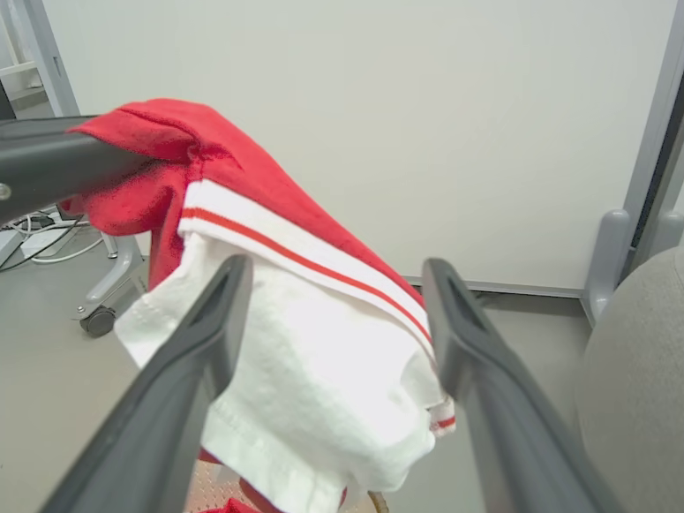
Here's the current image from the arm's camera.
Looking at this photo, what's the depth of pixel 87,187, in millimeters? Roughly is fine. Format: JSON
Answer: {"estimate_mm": 131}
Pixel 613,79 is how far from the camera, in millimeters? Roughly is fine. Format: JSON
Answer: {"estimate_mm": 580}
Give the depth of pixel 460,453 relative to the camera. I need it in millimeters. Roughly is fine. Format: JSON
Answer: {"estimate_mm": 615}
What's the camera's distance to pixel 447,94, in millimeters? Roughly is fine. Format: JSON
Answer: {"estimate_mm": 641}
